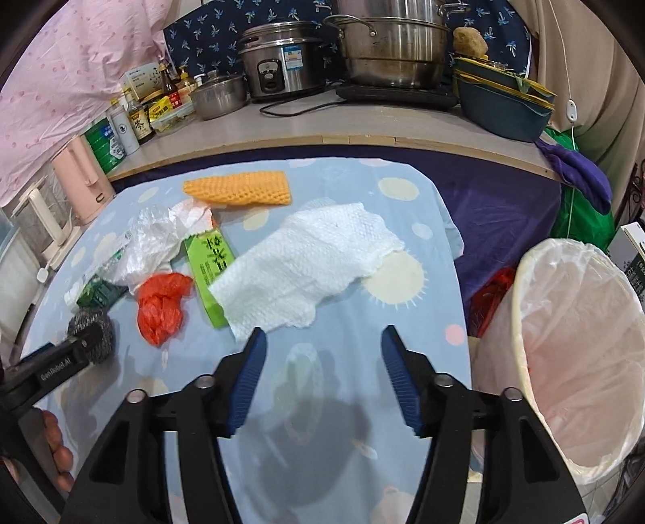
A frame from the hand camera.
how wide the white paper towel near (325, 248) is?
0.062m
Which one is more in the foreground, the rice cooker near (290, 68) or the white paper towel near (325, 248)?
The white paper towel
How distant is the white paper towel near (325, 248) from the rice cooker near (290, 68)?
0.615m
